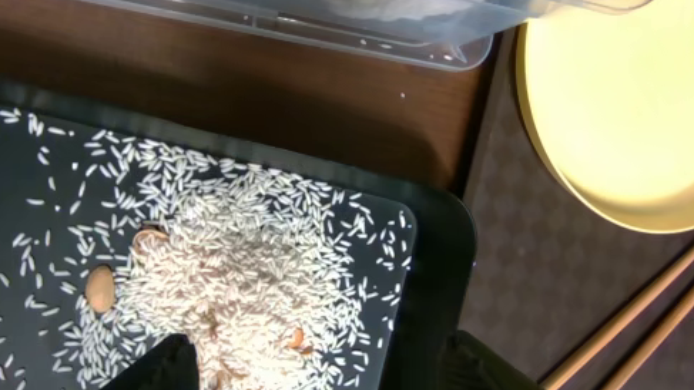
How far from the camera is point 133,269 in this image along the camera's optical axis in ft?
0.67

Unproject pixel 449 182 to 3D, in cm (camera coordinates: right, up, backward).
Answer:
(5.4, 0.6, -25.1)

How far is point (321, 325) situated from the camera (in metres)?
0.23

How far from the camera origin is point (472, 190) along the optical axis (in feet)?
0.83

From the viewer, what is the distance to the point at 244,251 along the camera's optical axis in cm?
21.7

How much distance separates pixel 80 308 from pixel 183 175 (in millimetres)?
75

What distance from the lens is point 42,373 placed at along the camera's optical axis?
19.6 cm

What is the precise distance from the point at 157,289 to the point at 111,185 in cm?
5.1

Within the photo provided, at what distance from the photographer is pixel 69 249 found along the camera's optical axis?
196 millimetres

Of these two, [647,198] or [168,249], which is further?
[647,198]

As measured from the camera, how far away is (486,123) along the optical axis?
0.826 ft

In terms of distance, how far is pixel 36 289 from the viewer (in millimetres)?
193

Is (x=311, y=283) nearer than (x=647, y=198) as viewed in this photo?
Yes

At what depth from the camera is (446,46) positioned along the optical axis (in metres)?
0.24

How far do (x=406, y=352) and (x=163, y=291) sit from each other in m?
0.13

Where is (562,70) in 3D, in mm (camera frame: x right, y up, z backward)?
(116, 68, -259)

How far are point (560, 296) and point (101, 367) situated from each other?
0.25 metres

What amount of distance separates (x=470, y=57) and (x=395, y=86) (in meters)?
0.04

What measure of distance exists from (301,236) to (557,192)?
14.9 cm

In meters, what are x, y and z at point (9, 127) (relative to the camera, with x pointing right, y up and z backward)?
(-0.144, 0.029, -0.186)
